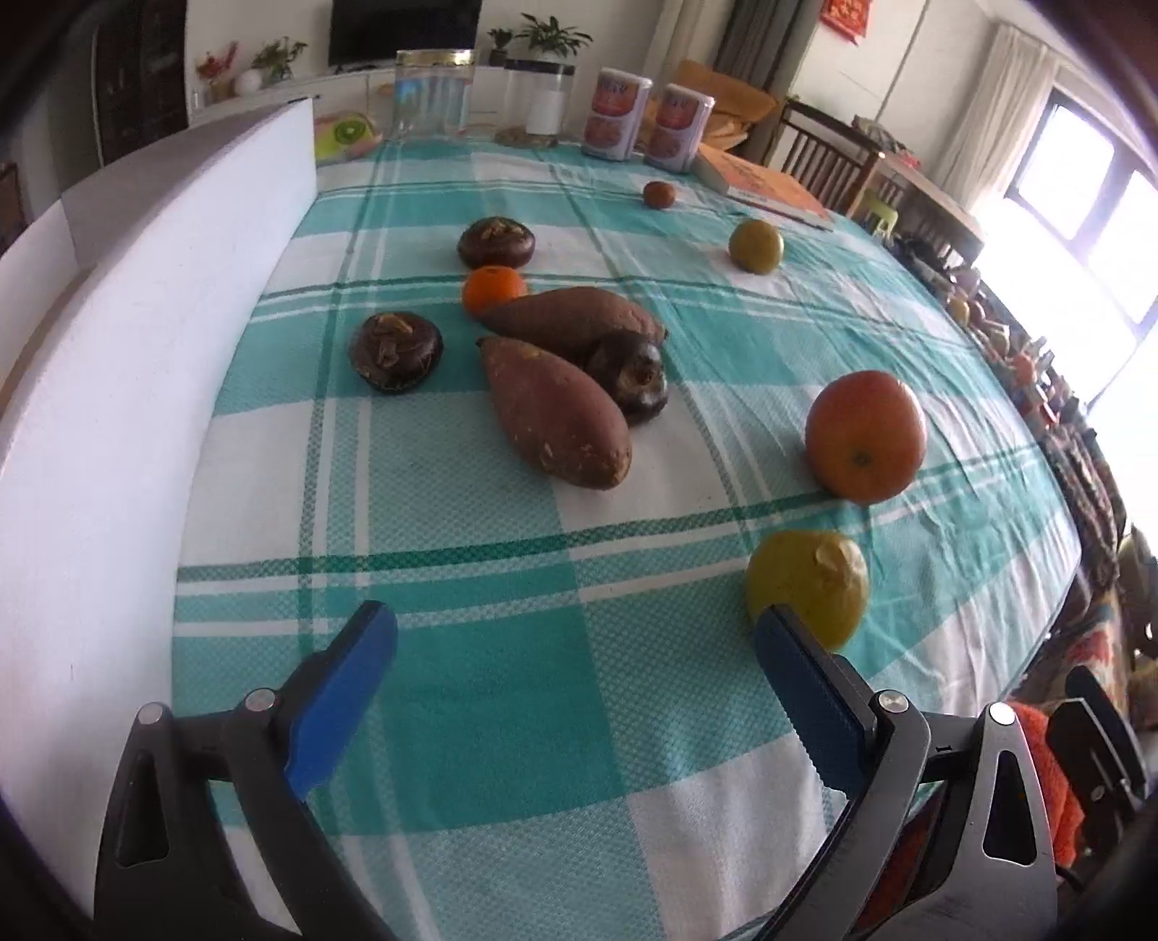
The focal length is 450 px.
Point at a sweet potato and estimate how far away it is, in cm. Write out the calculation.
Position in the image: (564, 426)
Edges: (525, 460), (574, 366)
Apparent size = √((574 - 525)² + (460 - 366)²) = 106 px
Actual size ≈ 4.0 cm
Depth = focal length × actual size / apparent size = 450 × 4.0 / 106 = 17.0 cm
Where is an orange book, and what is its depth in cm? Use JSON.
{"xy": [753, 184], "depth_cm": 46.1}
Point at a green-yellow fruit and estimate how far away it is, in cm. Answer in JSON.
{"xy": [810, 570], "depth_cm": 13.5}
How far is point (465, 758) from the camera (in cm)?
11.9
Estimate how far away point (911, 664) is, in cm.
16.5
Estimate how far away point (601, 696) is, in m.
0.14
